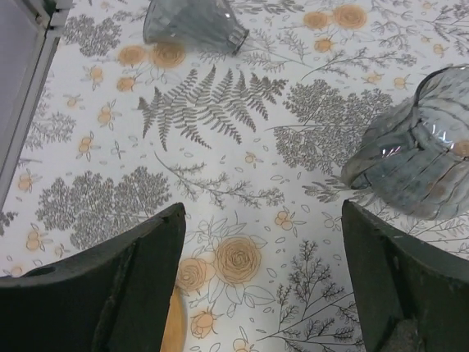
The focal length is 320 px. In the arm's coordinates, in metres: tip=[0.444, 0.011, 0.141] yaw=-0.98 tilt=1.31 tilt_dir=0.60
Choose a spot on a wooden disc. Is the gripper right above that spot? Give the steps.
Wooden disc: pixel (174, 339)
Going straight down, the gripper lands at: (268, 262)
Gap right in the picture: about -0.069 m
Gap up in the picture: about -0.057 m
Picture right, in the arm's axes = (cos(yaw), sin(yaw)) = (cos(-0.98), sin(-0.98)) = (0.557, -0.830)
Picture up, in the arm's axes = (-sin(yaw), cos(yaw)) = (0.830, 0.557)
Move = gap right * picture right + gap up * picture up = -0.069 * (0.557, -0.830) + (-0.057) * (0.830, 0.557) = (-0.086, 0.026) m
New position = tip + move = (0.444, 0.011) + (-0.086, 0.026) = (0.358, 0.037) m
Distance to move = sqrt((-0.086)^2 + 0.026^2) = 0.090 m
Lined up (within 0.02 m)? 0.090 >= 0.02, so no
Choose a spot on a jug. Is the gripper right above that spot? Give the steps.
Jug: pixel (429, 156)
Going straight down, the gripper lands at: (268, 262)
Gap right in the picture: about 0.112 m
Gap up in the picture: about 0.056 m
Picture right, in the arm's axes = (cos(yaw), sin(yaw)) = (cos(-0.98), sin(-0.98)) = (0.557, -0.830)
Picture up, in the arm's axes = (-sin(yaw), cos(yaw)) = (0.830, 0.557)
Move = gap right * picture right + gap up * picture up = 0.112 * (0.557, -0.830) + 0.056 * (0.830, 0.557) = (0.109, -0.062) m
New position = tip + move = (0.444, 0.011) + (0.109, -0.062) = (0.553, -0.051) m
Distance to move = sqrt(0.109^2 + (-0.062)^2) = 0.125 m
Lined up (within 0.02 m)? 0.125 >= 0.02, so no
